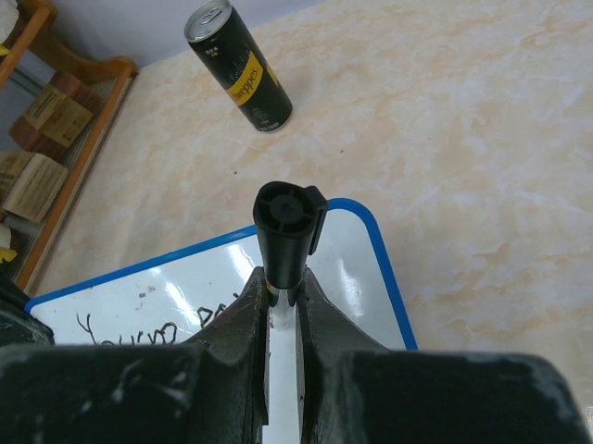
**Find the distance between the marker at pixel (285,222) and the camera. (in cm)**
7.2

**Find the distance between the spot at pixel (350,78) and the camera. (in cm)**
43.9

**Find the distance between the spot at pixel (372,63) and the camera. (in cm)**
43.5

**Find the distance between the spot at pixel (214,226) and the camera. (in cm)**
43.3

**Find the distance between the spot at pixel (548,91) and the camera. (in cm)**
32.5

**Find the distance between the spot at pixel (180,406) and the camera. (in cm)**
3.5

